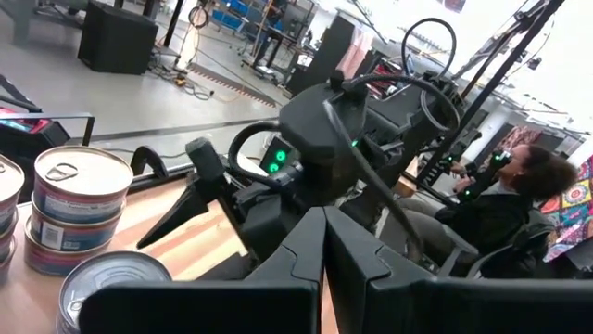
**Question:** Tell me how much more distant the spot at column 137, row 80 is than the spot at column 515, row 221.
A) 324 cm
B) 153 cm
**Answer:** B

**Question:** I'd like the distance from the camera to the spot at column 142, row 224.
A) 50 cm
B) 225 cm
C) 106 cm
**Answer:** A

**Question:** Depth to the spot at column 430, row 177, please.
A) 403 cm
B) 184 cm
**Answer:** B

